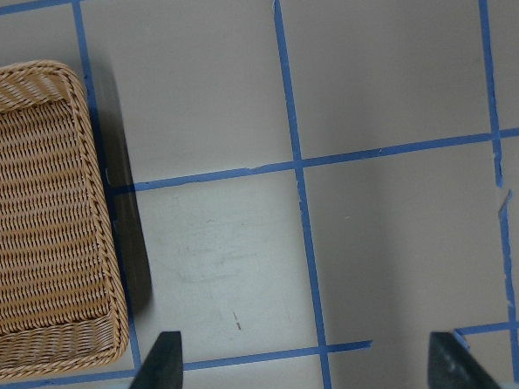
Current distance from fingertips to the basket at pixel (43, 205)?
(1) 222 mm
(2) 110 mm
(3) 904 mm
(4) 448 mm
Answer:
4
